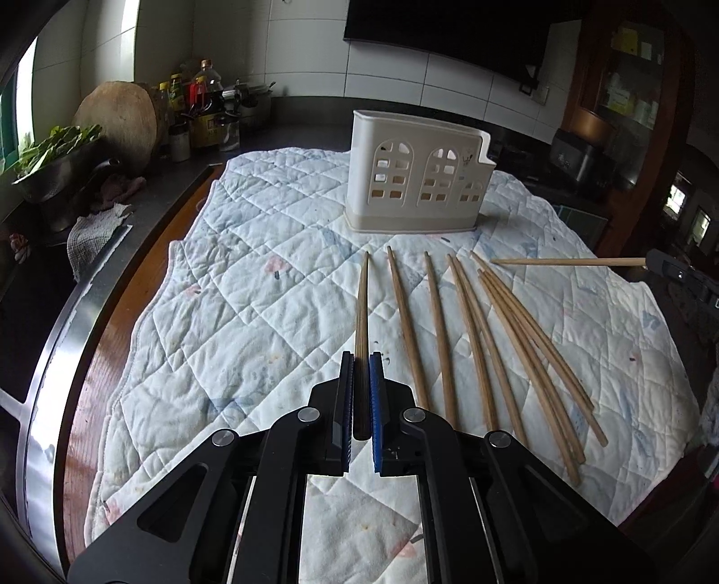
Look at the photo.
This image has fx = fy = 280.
### Which has more distance from the camera: the surface at [333, 211] or the surface at [177, 113]?
the surface at [177, 113]

### Quick one: the surface at [375, 61] nearer the lens than the surface at [224, 374]?
no

### What is the distance between the camera and the surface at [243, 273] in centimetres?
26.3 cm

### Would the surface at [490, 307] be more than 39 cm from the camera in this shot?
no

### Length of the straight line joining the surface at [177, 113] and the surface at [490, 307] in centimetres?
91.7 cm

### How far does the surface at [375, 61] sit from the surface at [333, 211] in centimetres?
92.6 cm

### Quick one: depth of the surface at [352, 79] in centimetres?
87.2 cm

### Now find how far the surface at [224, 374] is from the surface at [352, 79]. Report lengths in centimetres.
113.8 cm

